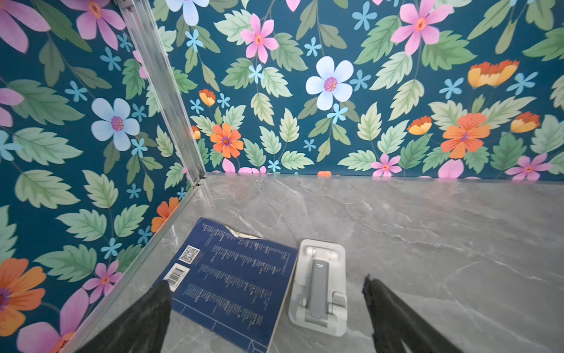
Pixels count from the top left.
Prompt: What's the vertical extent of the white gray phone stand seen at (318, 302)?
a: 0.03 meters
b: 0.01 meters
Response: a

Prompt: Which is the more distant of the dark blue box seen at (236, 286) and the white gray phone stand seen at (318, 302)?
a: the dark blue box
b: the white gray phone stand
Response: a

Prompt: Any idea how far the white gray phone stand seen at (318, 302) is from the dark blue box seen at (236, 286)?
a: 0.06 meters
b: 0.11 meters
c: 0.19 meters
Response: b

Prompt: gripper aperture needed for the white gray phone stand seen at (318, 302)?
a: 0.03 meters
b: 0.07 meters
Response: b

